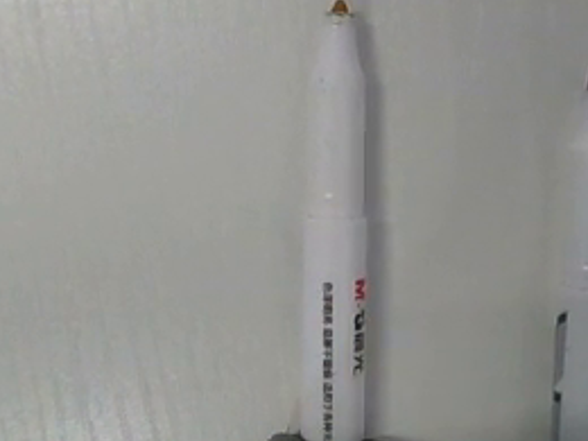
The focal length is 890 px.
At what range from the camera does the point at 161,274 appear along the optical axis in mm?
146

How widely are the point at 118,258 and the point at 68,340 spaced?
0.017 m

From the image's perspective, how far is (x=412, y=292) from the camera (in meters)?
0.140

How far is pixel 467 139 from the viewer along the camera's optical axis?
136mm

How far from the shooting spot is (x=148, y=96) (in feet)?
0.466

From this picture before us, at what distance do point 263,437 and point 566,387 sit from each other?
5.1 cm

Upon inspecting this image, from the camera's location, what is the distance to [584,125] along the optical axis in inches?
5.22

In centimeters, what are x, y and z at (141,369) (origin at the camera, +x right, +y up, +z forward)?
(-2.5, -2.5, 14.8)

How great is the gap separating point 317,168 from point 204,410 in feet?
0.148

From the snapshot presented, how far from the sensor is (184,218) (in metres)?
0.144

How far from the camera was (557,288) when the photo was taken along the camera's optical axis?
0.137m

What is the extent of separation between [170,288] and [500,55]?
6.3 cm

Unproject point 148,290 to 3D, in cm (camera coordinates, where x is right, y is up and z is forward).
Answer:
(-2.3, -1.2, 14.6)

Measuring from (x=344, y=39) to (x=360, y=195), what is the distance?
0.075 ft

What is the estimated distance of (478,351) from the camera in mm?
140

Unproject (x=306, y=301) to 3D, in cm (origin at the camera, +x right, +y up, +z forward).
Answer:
(0.2, -1.3, 14.0)

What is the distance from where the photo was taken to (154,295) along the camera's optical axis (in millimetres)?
146

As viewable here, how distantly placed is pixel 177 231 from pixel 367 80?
3.8 cm
